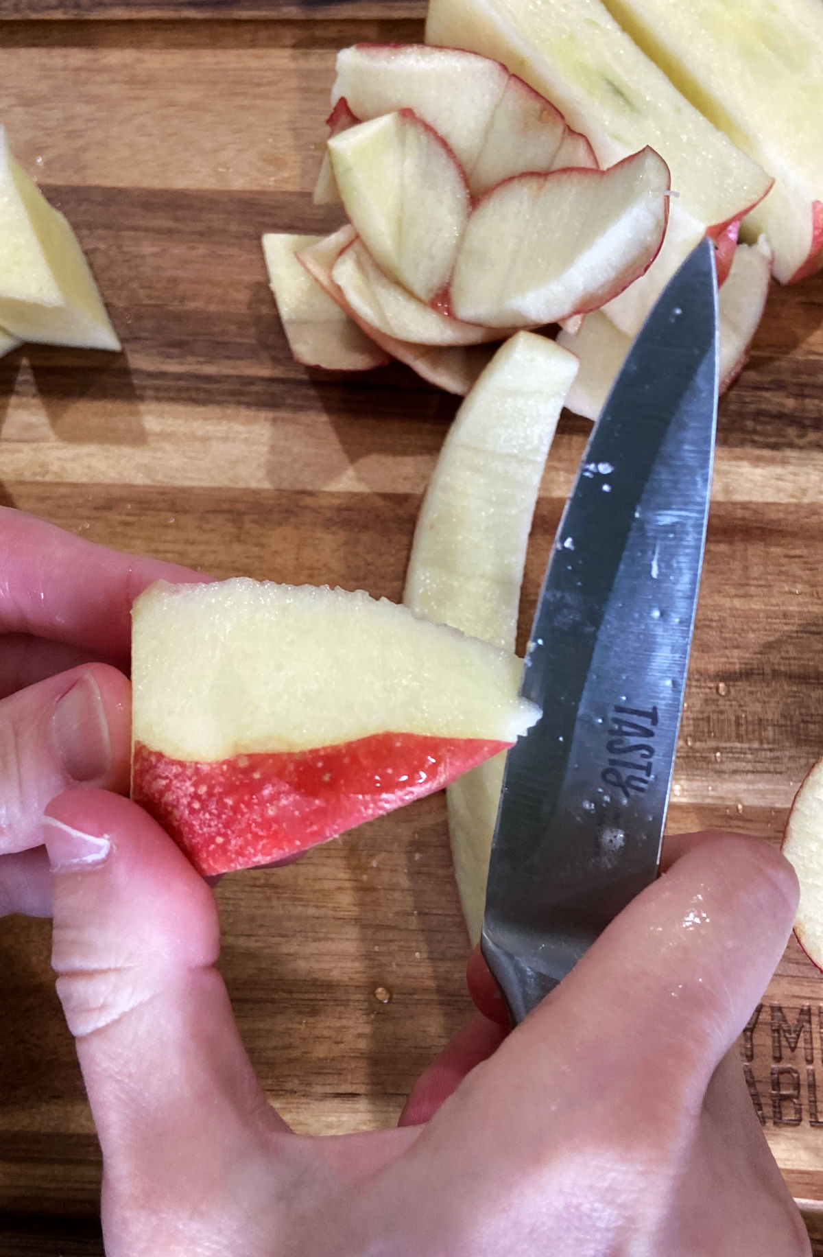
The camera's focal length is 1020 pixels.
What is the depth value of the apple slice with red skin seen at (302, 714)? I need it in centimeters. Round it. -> 11 cm or so.
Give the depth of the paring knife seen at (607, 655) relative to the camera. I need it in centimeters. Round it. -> About 11 cm from the camera.
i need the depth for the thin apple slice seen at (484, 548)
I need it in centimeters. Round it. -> The camera is 16 cm from the thin apple slice seen at (484, 548).
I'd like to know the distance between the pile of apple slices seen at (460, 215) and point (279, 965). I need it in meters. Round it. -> Roughly 0.12 m.
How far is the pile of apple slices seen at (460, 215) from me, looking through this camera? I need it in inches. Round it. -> Roughly 7 in.
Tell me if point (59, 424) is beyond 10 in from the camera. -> No.
